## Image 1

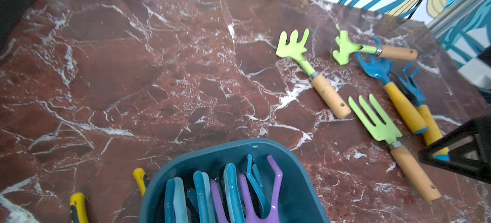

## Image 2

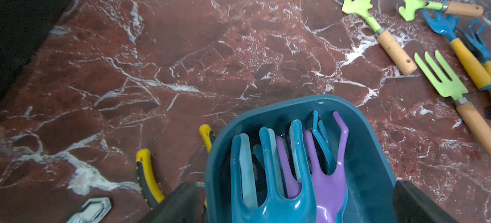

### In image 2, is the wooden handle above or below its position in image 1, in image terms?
Above

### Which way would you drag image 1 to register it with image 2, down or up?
Up

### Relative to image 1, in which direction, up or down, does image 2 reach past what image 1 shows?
Down

